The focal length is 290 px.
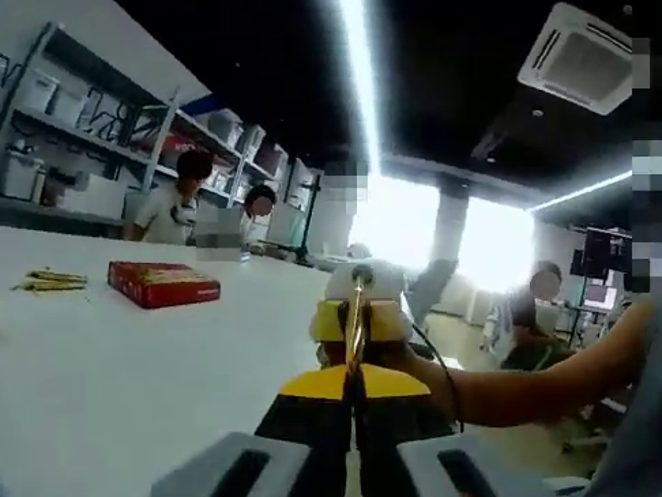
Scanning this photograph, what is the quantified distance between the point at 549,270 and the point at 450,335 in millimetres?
2469

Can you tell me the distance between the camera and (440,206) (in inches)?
197.09

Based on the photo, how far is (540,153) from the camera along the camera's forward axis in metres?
3.09

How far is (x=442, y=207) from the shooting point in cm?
499.7

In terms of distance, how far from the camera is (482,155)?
153.45 inches

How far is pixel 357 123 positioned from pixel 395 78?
1.30 metres

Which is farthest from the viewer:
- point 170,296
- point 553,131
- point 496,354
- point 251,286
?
point 553,131

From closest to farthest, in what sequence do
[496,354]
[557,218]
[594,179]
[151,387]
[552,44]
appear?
[151,387] → [552,44] → [496,354] → [594,179] → [557,218]

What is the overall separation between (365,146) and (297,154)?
1417 millimetres

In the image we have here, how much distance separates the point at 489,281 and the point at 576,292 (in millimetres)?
2021

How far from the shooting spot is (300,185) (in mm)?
2210

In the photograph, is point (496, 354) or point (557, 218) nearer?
point (496, 354)

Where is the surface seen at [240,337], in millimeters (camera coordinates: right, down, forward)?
(-164, 158, 481)

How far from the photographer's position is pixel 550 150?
2.89m

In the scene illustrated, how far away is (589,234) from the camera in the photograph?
1.85m

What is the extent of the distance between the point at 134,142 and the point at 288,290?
2536 mm

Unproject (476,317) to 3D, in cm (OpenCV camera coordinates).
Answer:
(257.5, 129.0, 461.2)

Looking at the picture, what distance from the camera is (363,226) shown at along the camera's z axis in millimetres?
5146

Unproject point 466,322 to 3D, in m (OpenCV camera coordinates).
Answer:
(2.429, 1.374, 4.708)

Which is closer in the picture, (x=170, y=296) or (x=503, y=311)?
(x=170, y=296)

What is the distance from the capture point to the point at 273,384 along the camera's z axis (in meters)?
0.35

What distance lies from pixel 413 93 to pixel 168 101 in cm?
266.3

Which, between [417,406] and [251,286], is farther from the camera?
[251,286]
